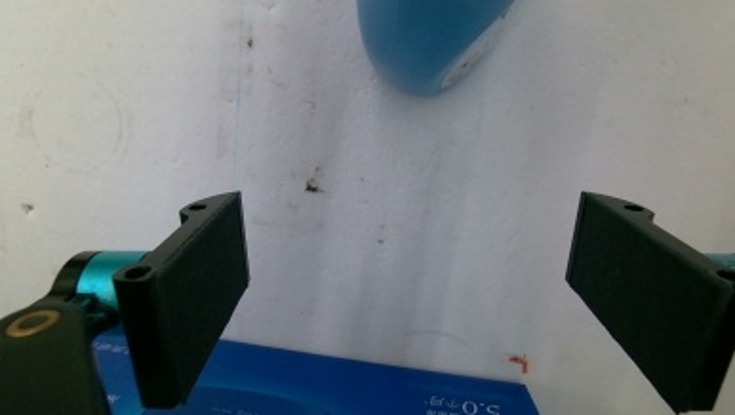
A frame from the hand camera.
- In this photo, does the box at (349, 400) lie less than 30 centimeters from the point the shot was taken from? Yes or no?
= yes
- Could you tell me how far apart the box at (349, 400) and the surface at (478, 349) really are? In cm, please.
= 7.3
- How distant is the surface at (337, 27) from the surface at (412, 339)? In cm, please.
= 16.0
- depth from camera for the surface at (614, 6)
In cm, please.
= 18.6
